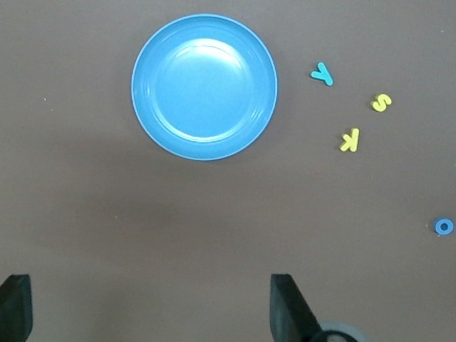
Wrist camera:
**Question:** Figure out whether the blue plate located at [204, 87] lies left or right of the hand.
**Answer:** right

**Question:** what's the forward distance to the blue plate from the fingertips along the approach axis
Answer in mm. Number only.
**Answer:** 410

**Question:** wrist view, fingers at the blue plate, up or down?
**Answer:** up

